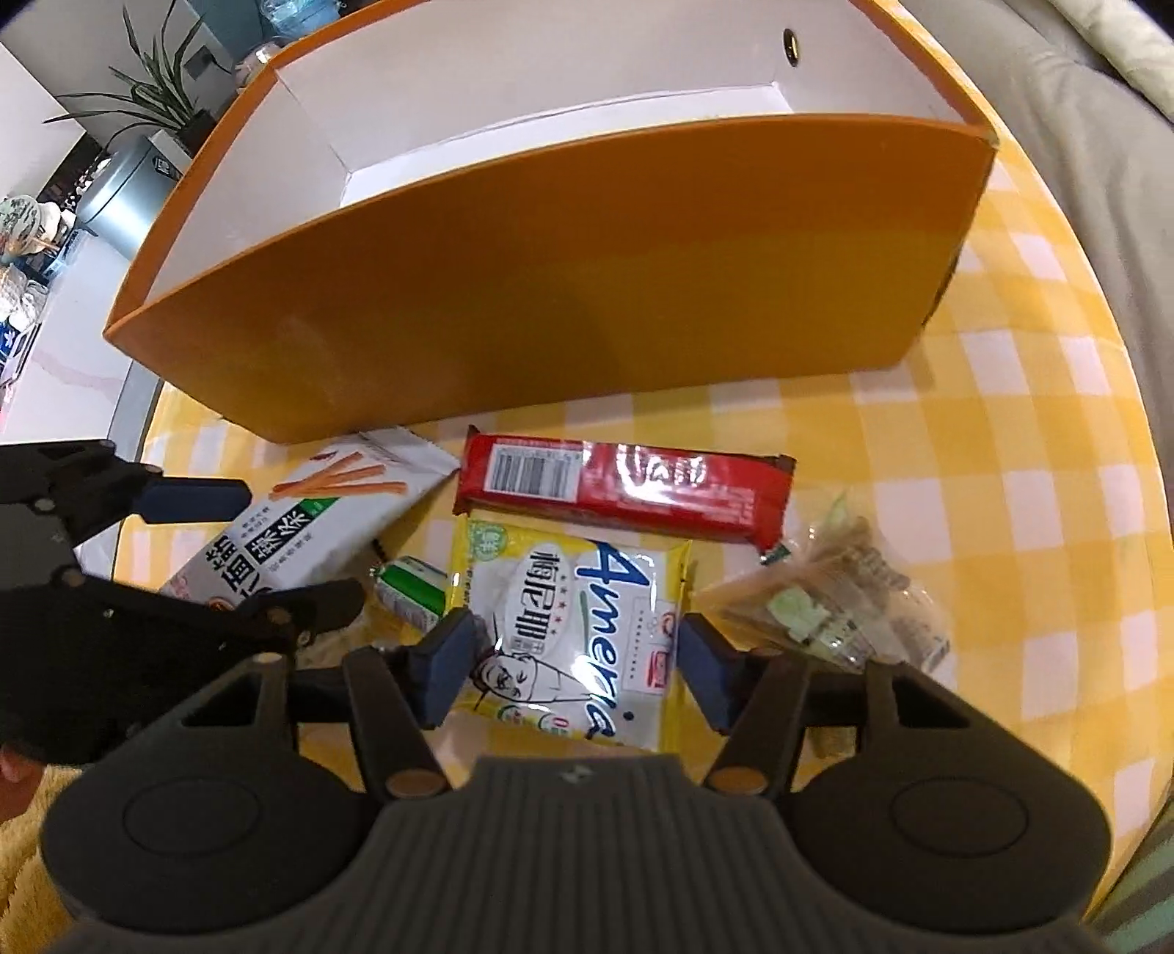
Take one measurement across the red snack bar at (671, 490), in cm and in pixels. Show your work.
Actual span ≈ 11.5 cm
Edges: (462, 464), (785, 505)
Span in the image = √((785 - 462)² + (505 - 464)²) = 326 px
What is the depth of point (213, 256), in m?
0.20
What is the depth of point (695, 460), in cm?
17.7
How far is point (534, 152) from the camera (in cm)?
10.1
